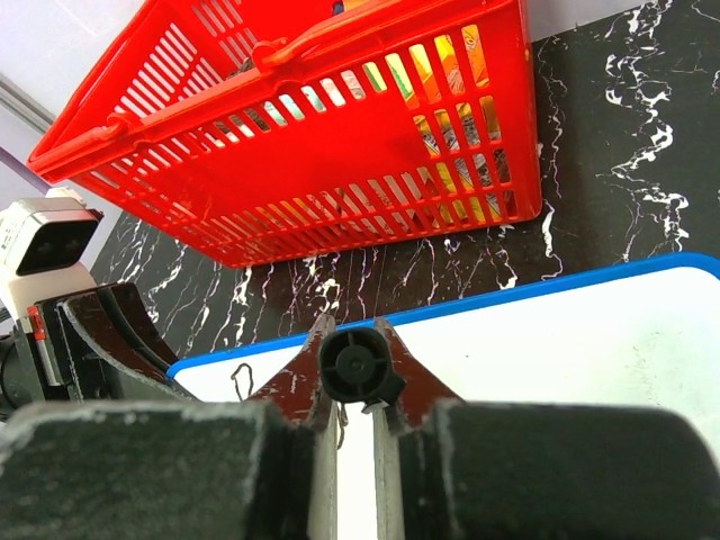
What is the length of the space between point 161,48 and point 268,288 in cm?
31.7

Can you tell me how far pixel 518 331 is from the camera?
199 mm

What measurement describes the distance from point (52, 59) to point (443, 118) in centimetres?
67.8

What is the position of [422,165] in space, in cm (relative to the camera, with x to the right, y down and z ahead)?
(4.5, -8.4, 34.1)

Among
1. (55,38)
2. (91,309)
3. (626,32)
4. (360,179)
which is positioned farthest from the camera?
(55,38)

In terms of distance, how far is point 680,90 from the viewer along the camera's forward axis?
399mm

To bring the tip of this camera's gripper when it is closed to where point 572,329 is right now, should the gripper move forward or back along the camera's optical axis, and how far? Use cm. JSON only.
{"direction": "forward", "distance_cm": 4.2}

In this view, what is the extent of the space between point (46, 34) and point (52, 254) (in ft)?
1.845

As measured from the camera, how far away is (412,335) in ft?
0.705

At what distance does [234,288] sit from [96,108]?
9.57 inches

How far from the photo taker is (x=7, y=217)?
24.8 centimetres

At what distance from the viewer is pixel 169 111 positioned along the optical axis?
309mm

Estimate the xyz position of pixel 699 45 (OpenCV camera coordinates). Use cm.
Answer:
(31.9, -21.9, 41.6)

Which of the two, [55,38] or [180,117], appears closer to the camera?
[180,117]

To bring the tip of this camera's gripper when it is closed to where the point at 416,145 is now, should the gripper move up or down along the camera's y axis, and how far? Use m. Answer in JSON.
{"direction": "up", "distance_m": 0.113}

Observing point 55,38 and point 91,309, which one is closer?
point 91,309

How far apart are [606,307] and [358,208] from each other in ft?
0.829

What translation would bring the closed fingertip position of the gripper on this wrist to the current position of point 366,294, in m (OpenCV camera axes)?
(0.003, 0.000, 0.299)

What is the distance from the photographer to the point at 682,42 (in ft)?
1.398

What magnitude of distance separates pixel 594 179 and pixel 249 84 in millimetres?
305

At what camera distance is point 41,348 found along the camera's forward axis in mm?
254

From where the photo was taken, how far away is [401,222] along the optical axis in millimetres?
428

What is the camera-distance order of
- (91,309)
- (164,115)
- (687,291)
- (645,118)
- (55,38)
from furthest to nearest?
(55,38)
(645,118)
(164,115)
(91,309)
(687,291)

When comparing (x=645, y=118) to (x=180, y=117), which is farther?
(x=645, y=118)

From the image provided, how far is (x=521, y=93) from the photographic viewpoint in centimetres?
27.0

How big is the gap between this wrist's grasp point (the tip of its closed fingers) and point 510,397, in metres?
0.098

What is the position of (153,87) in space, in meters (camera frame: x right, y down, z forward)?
(-0.251, -0.224, 0.520)
